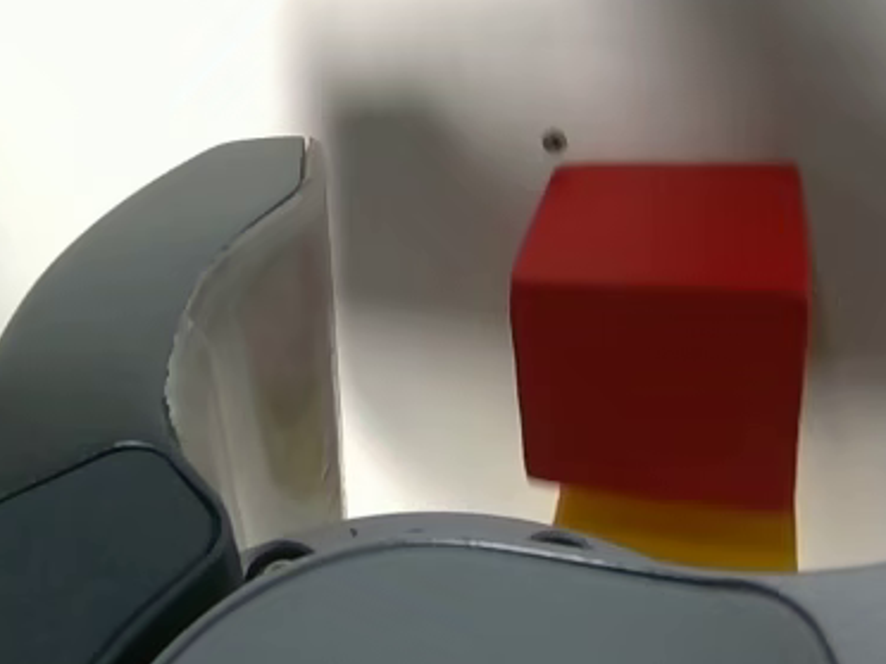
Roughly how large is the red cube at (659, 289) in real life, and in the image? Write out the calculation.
True size ~ 5.5 cm
Edges: (659, 165), (659, 498)
Size in the image = 498 - 165 = 333 px
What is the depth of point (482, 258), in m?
0.185
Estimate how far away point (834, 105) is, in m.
0.146
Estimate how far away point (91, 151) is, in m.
0.210
